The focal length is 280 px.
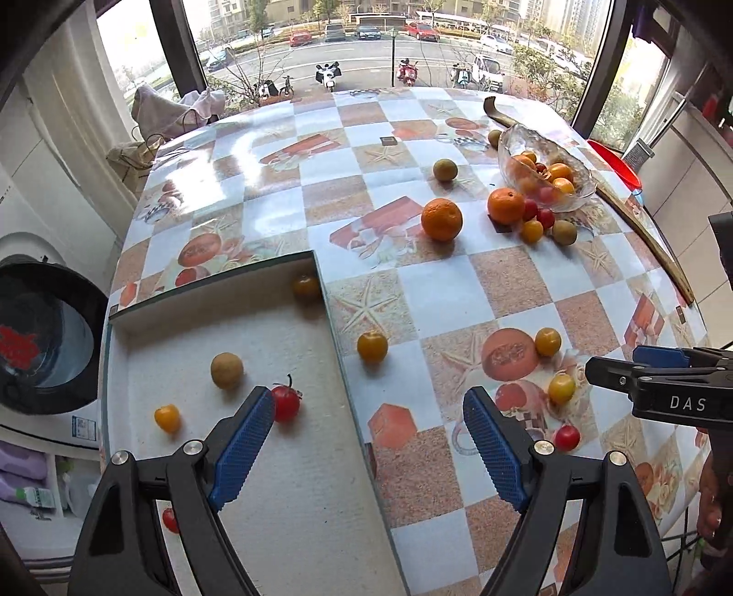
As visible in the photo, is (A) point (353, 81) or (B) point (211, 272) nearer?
(B) point (211, 272)

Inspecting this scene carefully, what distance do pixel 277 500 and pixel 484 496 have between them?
0.140 m

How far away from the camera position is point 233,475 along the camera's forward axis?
0.224 feet

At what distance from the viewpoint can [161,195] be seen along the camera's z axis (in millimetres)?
294

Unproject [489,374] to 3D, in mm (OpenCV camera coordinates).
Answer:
(88, 44, 190)

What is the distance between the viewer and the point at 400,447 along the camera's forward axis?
171 millimetres

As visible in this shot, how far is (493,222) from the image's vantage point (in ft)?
0.823

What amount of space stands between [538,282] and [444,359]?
0.391ft

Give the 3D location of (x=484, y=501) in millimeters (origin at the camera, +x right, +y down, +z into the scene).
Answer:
(80, 130, 151)

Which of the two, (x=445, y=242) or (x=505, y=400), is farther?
(x=445, y=242)

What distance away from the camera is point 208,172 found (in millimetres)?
304

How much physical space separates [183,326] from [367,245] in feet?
0.580

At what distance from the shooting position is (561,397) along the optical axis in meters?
0.164

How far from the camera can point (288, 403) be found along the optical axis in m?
0.165

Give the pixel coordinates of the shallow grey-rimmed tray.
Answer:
(330, 321)

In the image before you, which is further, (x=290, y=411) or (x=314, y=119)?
(x=314, y=119)

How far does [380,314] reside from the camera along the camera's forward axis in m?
0.212

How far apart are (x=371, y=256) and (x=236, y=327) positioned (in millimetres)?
125
